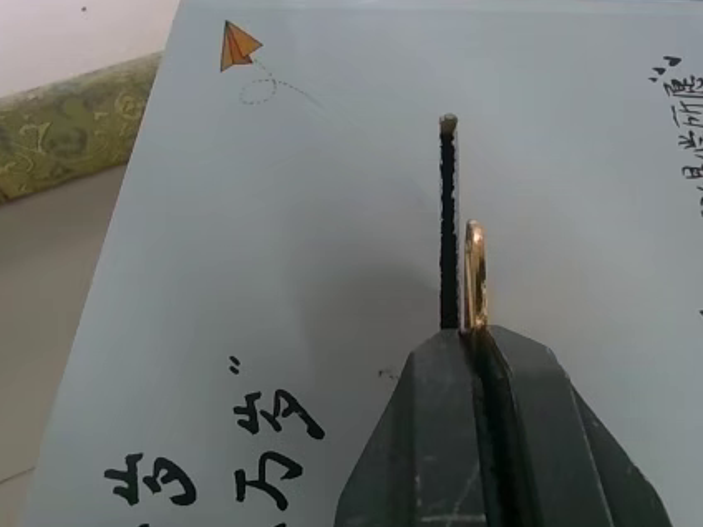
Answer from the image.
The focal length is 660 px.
Q: Is it the green patterned roll at pixel (4, 145) or the gold coin at pixel (475, 274) that's closer to the camera?
A: gold coin
Q: depth of the spot at (546, 489)
(Unit: mm)
A: 61
Q: I'm trying to tell which is farther from the camera, the spot at (77, 512) or the spot at (443, 131).
A: spot at (443, 131)
Q: I need the depth offset of the spot at (231, 20) relative to the spot at (223, 242), please. (Unit: mm)
A: 39
